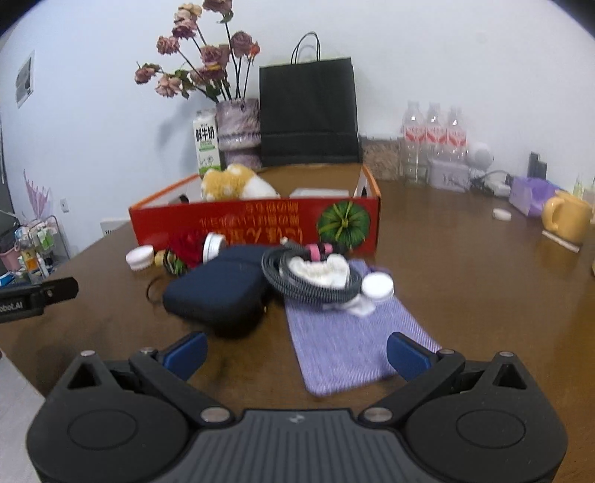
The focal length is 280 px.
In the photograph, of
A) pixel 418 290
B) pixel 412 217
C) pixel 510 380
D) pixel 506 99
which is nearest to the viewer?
pixel 510 380

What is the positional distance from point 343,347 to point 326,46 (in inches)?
31.76

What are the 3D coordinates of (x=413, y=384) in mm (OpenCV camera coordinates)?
(32, 33, 68)

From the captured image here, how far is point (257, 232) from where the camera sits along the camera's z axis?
32.0 centimetres

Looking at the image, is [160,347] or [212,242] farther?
[212,242]

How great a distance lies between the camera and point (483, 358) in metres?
0.170

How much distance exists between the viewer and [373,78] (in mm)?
624

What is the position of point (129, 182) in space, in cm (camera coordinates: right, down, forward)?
(-73.7, -37.4, 100.8)

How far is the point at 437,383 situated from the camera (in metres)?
0.067

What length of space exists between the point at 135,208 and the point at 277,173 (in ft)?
0.897

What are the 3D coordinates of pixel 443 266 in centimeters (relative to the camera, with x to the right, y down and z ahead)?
(16.8, -0.3, 28.9)

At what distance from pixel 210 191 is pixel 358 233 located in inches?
9.92

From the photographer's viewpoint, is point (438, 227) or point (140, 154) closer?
point (438, 227)

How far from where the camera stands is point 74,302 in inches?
10.57

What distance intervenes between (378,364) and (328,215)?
17.3 cm

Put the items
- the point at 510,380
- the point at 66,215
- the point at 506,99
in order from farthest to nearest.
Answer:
the point at 66,215, the point at 506,99, the point at 510,380

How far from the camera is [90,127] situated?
91.0cm

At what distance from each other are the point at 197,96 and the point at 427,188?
786 millimetres

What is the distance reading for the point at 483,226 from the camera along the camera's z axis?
0.388 metres

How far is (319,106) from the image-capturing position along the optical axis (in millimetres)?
614

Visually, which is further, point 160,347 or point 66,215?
point 66,215

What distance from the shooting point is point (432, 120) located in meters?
0.620

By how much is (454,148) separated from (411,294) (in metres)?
0.601
